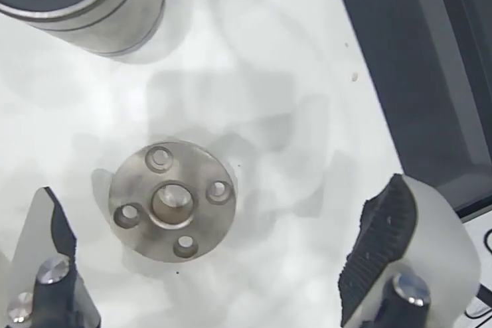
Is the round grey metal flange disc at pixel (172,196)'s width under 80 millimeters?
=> Yes.
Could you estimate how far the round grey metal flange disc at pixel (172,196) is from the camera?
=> About 0.137 meters from the camera.
